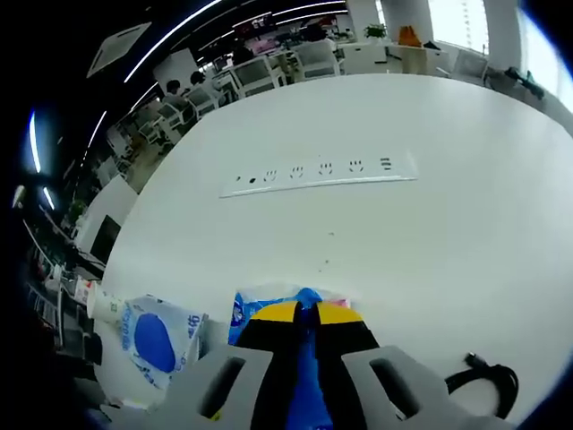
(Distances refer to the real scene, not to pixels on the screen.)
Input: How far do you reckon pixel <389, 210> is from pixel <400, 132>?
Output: Straight line: 6.9 in.
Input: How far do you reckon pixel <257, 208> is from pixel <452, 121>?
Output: Straight line: 16.3 in.
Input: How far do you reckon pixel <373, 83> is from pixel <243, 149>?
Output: Straight line: 17.6 in.
